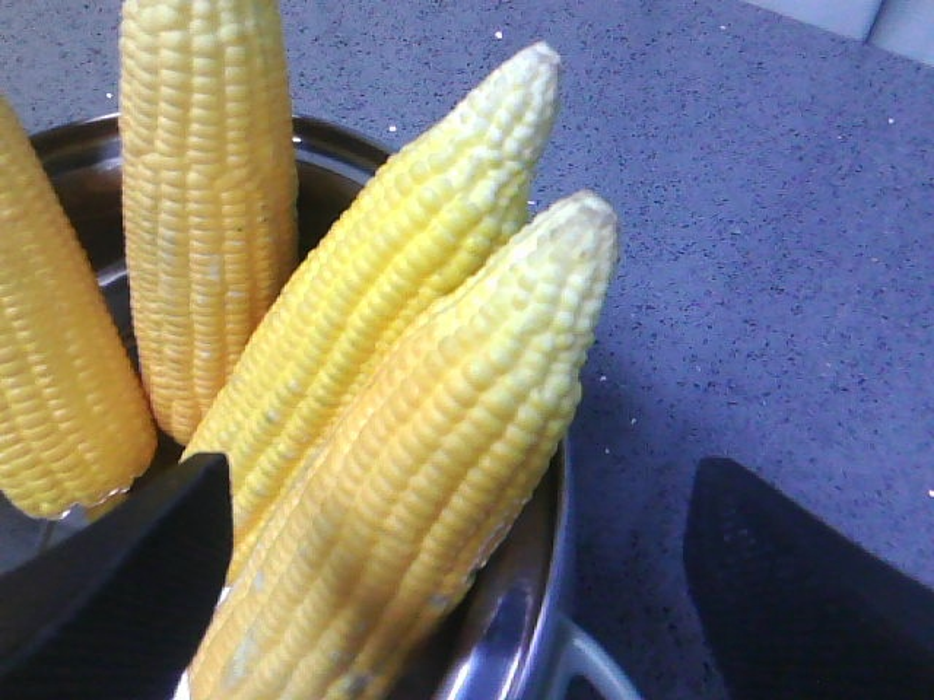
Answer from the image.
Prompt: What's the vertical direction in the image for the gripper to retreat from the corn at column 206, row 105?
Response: Down

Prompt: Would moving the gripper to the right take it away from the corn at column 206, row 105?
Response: Yep

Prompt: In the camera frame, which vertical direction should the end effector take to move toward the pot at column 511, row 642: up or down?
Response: Down

